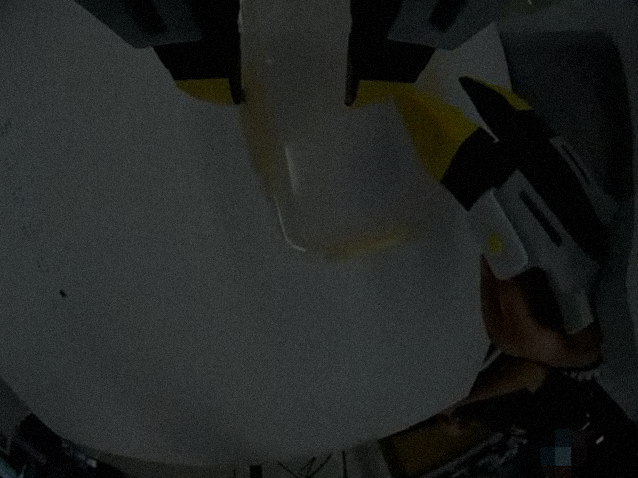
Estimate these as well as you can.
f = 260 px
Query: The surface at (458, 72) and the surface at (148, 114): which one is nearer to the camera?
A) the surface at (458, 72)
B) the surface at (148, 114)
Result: B)
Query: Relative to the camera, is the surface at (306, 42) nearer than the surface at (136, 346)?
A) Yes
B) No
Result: A)
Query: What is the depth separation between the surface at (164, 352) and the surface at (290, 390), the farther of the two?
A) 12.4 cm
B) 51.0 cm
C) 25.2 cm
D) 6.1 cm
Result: D)
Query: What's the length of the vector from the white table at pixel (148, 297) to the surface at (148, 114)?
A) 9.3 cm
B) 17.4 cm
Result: B)
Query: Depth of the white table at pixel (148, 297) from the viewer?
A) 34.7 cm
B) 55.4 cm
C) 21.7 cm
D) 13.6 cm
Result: C)
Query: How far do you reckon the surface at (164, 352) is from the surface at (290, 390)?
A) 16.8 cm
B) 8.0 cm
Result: A)
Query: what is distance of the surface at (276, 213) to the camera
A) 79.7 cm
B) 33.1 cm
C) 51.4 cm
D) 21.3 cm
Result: D)
